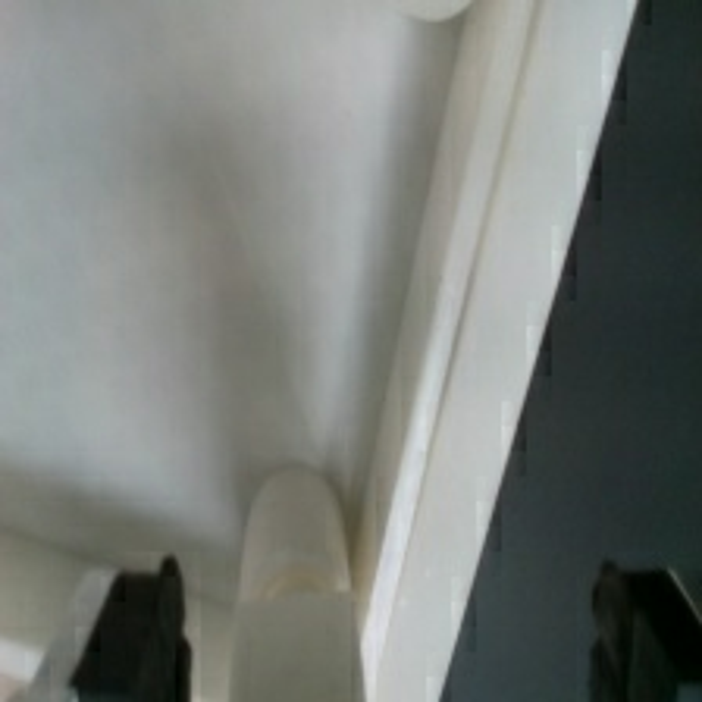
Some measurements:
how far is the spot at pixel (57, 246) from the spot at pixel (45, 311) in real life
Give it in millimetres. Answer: about 13 millimetres
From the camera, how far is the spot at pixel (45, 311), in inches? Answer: about 5.7 inches
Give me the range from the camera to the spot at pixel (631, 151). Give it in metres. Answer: about 0.150 metres
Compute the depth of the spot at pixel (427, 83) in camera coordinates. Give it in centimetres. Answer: about 13.6 centimetres
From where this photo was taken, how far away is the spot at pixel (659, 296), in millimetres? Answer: about 165 millimetres
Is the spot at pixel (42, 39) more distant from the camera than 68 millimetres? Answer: yes
